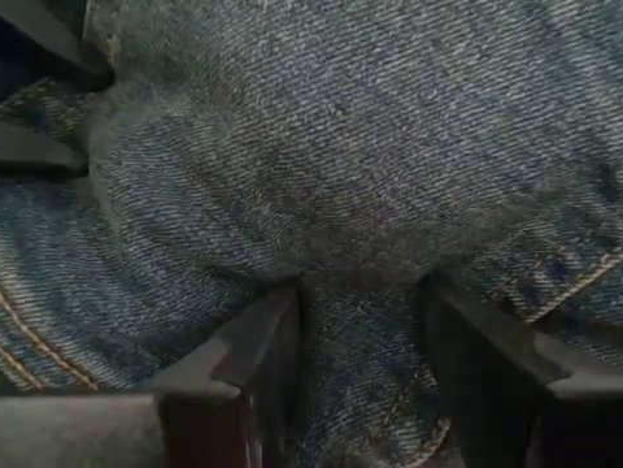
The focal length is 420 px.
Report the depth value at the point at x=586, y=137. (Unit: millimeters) Roughly 91 mm from the viewpoint.
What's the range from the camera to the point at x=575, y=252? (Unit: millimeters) 95 mm from the camera.
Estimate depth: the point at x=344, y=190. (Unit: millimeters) That's 96 mm.
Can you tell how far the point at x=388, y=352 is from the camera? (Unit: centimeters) Maybe 10.5 cm.
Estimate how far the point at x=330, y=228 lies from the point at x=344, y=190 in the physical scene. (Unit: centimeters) Approximately 1.0 cm.
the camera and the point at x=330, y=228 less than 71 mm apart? No.
